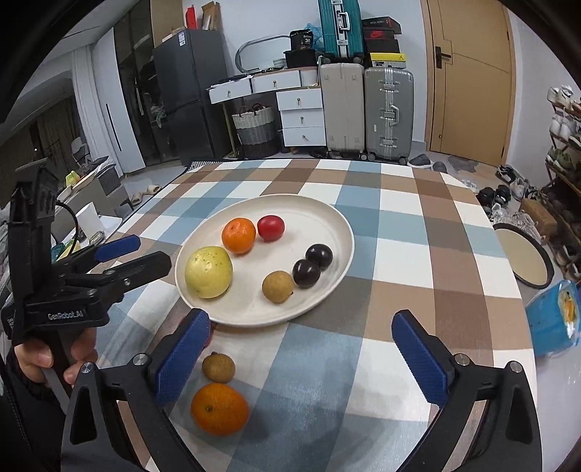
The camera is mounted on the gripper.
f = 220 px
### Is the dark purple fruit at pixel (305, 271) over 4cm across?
No.

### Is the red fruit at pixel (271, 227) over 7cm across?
No.

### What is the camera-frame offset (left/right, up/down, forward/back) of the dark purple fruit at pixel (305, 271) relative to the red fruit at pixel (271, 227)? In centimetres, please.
4.1 right, then 4.9 down, then 5.6 back

